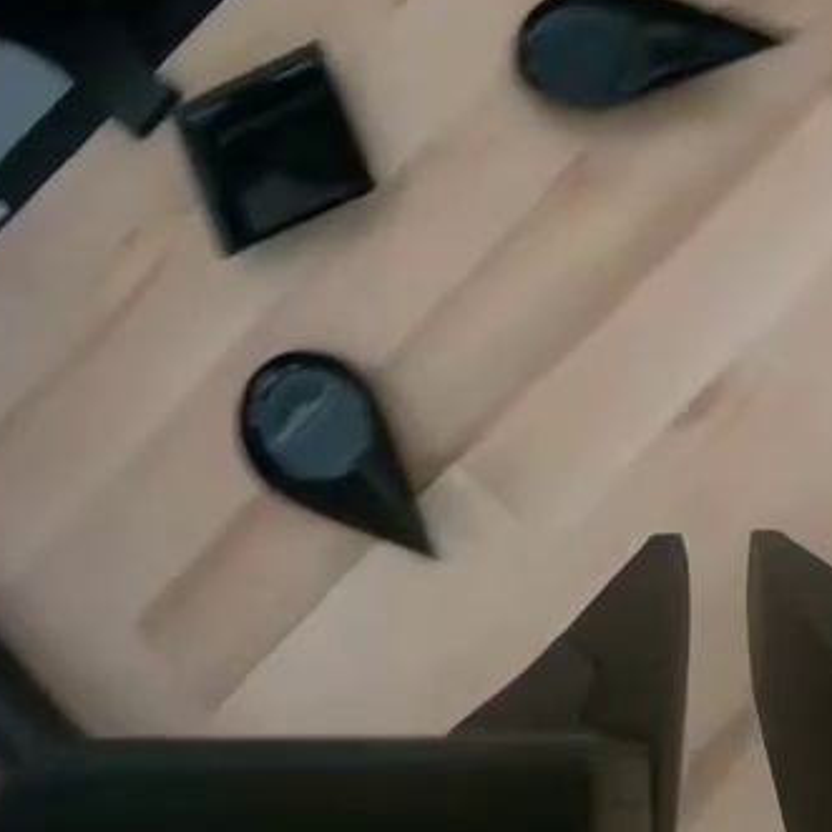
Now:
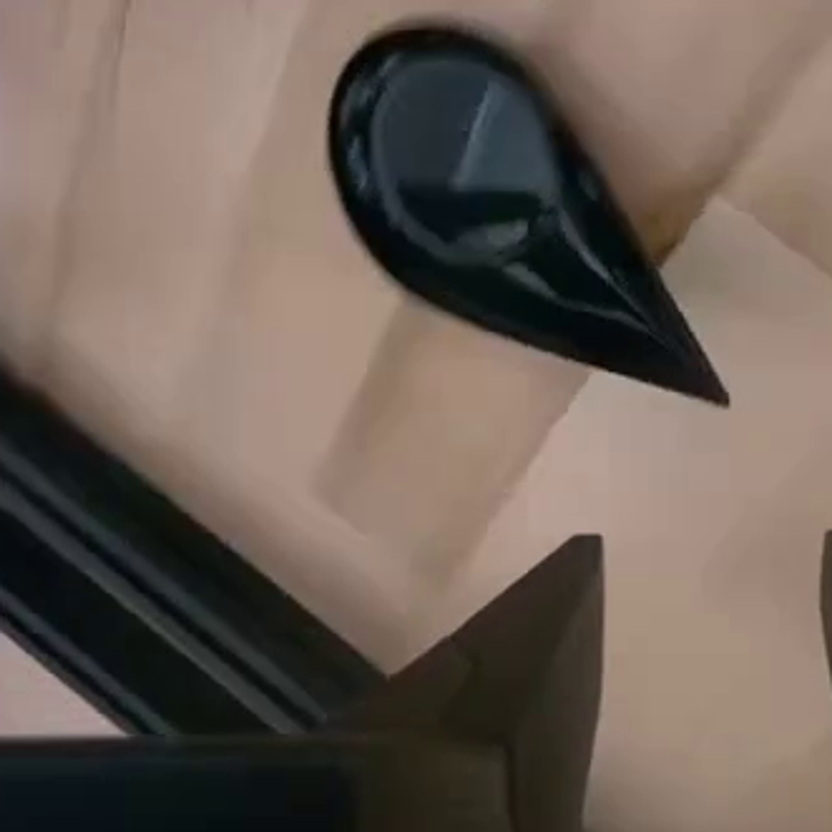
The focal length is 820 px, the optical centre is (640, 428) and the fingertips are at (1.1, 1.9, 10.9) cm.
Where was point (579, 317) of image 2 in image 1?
[368, 506]
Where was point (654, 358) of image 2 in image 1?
[406, 535]
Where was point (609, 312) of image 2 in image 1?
[385, 504]
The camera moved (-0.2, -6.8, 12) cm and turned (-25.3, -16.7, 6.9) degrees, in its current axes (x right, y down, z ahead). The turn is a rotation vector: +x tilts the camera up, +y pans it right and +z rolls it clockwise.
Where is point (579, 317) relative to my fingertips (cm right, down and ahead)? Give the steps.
Match in image 1: (368, 506)
Lens distortion: small
Without the rotation = (368, 506) rotated by (25.3, 16.7, -6.9) degrees = (601, 154)
Parallax in y = 154 - 317 = -163 px
Pixels from centre = 154 - 428 = -274 px
Depth = (focal length * move down - pixels from centre * move ahead) / parallax = (820 * (-6.8) - (-274) * 12) / (-163) = (-5576 - (-3288)) / (-163) = -2288 / (-163) = 14.0 cm
Right of the camera = (x - centre x) * depth / focal length = (579 - 640) * 14.0 / 820 = -1.0 cm
Down from the camera = (y - centre y) * depth / focal length = (317 - 428) * 14.0 / 820 = -1.9 cm
From the fingertips = (right, down, depth) - fingertips = (-1.0, -1.9, 14.0) - (1.1, 1.9, 10.9) = (-2.1, -3.8, 3.1) cm
Between the fingers? no
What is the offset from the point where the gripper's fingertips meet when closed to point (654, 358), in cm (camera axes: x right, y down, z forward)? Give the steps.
Match in image 1: (406, 535)
Lens distortion: small
Without the rotation = (406, 535) rotated by (25.3, 16.7, -6.9) degrees = (643, 178)
Parallax in y = 178 - 358 = -180 px
Pixels from centre = 178 - 428 = -250 px
Depth = (focal length * move down - pixels from centre * move ahead) / parallax = (820 * (-6.8) - (-250) * 12) / (-180) = (-5576 - (-3000)) / (-180) = -2576 / (-180) = 14.3 cm
Right of the camera = (x - centre x) * depth / focal length = (654 - 640) * 14.3 / 820 = 0.2 cm
Down from the camera = (y - centre y) * depth / focal length = (358 - 428) * 14.3 / 820 = -1.2 cm
From the fingertips = (right, down, depth) - fingertips = (0.2, -1.2, 14.3) - (1.1, 1.9, 10.9) = (-0.9, -3.1, 3.4) cm
Between the fingers? no
